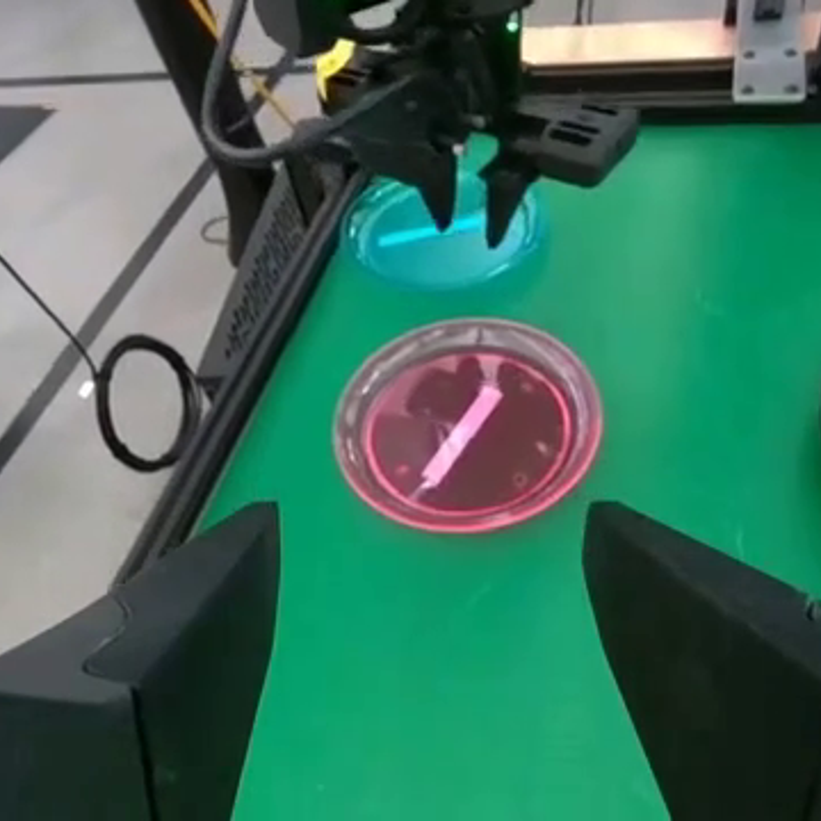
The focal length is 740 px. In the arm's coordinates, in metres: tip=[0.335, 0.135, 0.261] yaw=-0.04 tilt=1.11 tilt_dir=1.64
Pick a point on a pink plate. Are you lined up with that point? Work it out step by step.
Pink plate: pixel (470, 427)
Going straight down, the gripper lands: below the image
Error right in the image ≈ 0.000 m
Error up in the image ≈ 0.238 m
Image right, in the arm's axes = (cos(yaw), sin(yaw)) = (cos(-0.04), sin(-0.04)) = (0.999, -0.040)
Image up, in the arm's axes = (-sin(yaw), cos(yaw)) = (0.040, 0.999)
Move = error right × image right + error up × image up = 0.000 × (0.999, -0.040) + 0.238 × (0.040, 0.999) = (0.010, 0.238) m
Target = tip + move = (0.335, 0.135) + (0.010, 0.238) = (0.345, 0.373) m
Distance to move = √(0.010² + 0.238²) = 0.238 m
Lined up (within 0.02 m)? 0.238 ≥ 0.02, so no
